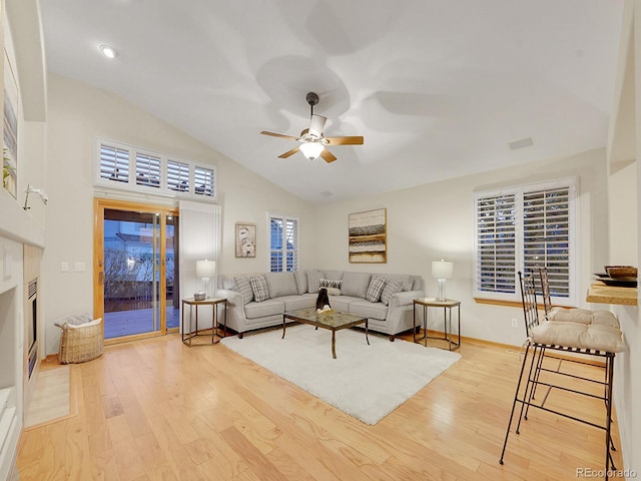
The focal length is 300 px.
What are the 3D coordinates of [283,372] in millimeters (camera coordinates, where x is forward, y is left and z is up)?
(3223, 399, -1437)

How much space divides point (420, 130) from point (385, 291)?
2.47 m

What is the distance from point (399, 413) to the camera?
95.7 inches

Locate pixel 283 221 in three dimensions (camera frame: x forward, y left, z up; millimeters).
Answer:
(6359, 787, 399)

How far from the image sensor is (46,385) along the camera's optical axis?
2.96m

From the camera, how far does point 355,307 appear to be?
486cm

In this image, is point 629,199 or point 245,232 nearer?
point 629,199

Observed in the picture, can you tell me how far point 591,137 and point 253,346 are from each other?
15.7 ft

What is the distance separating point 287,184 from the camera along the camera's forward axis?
6.14 metres

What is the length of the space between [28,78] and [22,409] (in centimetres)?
258

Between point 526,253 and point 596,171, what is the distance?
1.16 meters

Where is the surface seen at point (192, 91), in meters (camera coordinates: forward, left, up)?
(3.89, 1.68, 1.96)

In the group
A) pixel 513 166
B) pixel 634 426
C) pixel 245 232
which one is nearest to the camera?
pixel 634 426

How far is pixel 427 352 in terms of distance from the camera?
3859 mm

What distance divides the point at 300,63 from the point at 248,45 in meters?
0.53

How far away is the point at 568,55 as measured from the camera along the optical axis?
2.35 metres

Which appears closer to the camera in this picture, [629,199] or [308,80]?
[629,199]

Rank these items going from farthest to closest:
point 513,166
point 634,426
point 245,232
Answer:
point 245,232 > point 513,166 > point 634,426

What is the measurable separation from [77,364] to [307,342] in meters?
2.82

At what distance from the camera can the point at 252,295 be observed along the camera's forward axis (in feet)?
16.4

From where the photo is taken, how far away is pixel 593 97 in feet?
8.95

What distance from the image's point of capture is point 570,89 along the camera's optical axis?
2705mm

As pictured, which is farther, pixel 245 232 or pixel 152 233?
pixel 245 232
